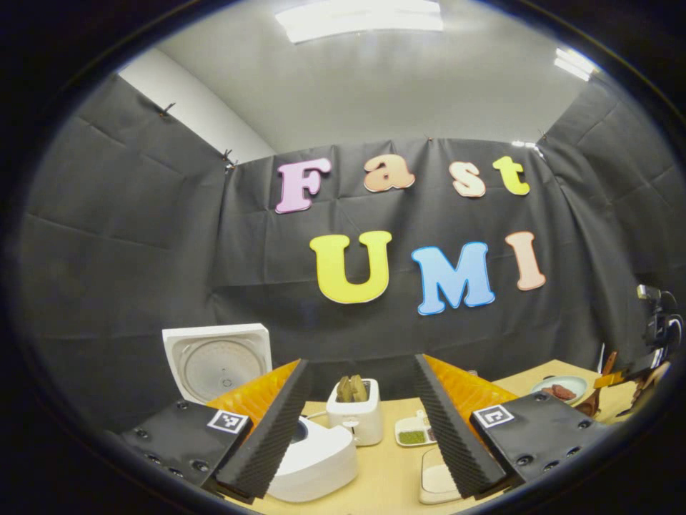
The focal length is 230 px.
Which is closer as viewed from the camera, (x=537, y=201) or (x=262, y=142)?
(x=537, y=201)

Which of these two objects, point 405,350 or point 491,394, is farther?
point 405,350

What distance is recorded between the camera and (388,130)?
233.7cm

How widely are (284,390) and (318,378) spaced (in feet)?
2.980

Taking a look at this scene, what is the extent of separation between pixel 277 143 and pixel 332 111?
3.311 feet

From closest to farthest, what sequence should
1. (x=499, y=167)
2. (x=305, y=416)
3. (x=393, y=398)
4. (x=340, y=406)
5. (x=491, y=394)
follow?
(x=491, y=394), (x=340, y=406), (x=305, y=416), (x=393, y=398), (x=499, y=167)

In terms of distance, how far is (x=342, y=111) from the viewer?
2.127 m

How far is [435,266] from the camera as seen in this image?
2.953ft

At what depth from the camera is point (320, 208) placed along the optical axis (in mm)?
1067

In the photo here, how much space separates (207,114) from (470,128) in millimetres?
2955

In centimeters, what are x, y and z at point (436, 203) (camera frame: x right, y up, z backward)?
(43.5, 28.9, -97.0)

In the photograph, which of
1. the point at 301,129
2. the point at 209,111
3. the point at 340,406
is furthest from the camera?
the point at 301,129

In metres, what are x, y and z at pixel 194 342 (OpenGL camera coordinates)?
(-0.314, -0.197, -0.372)

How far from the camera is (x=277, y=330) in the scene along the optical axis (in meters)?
0.919

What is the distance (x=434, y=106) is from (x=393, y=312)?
244.3 cm

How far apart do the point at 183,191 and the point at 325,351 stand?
1.098 metres

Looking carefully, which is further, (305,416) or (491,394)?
(305,416)

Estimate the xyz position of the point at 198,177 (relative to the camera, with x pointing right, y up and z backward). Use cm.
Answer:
(-79.7, 49.8, -99.1)

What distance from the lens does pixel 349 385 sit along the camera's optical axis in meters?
0.577

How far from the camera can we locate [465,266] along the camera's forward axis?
880 millimetres

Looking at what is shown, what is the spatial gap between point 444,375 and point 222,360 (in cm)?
49.6

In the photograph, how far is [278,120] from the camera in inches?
90.25

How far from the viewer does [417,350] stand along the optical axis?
0.828 meters
